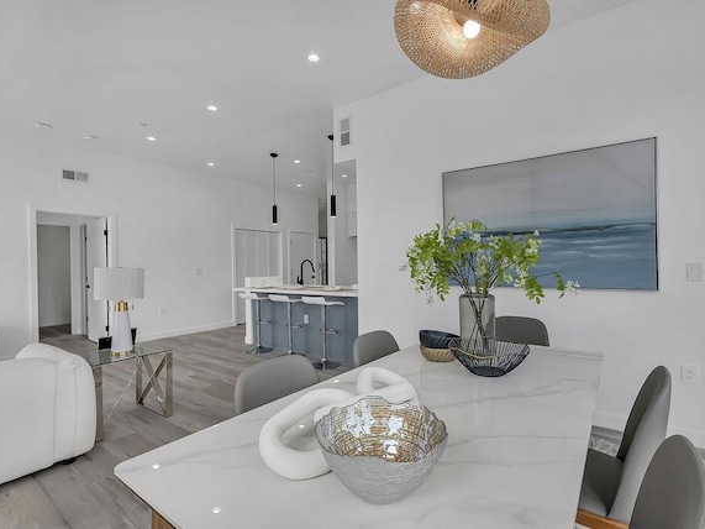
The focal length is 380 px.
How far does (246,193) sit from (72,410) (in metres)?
5.90

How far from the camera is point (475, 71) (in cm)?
152

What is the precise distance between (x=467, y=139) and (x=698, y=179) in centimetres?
166

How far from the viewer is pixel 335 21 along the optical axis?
2735 millimetres

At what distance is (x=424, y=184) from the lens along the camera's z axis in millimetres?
3605

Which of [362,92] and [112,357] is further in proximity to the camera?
[362,92]

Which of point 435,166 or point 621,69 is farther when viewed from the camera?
point 435,166

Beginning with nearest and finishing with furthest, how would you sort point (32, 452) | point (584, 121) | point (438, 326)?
point (32, 452) < point (584, 121) < point (438, 326)

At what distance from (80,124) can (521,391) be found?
5.65 m

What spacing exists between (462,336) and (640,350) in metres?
1.80

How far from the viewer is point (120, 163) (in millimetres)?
6006

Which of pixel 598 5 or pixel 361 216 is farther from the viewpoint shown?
pixel 361 216

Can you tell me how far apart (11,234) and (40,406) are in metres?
3.92

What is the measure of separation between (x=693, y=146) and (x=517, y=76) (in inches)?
52.9

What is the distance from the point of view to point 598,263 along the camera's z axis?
264 cm

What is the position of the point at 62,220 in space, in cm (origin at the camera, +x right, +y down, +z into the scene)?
(-506, -77, 684)

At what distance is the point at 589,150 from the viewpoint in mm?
2677

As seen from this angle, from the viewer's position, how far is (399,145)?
3767mm

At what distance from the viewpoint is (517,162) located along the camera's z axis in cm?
301

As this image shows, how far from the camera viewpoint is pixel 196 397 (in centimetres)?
358

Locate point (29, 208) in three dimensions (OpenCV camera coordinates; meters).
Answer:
(-4.23, -0.74, 5.15)

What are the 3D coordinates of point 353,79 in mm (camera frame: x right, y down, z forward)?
(18, -1755, 3589)

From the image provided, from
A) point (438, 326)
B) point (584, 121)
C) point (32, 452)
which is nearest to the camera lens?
point (32, 452)
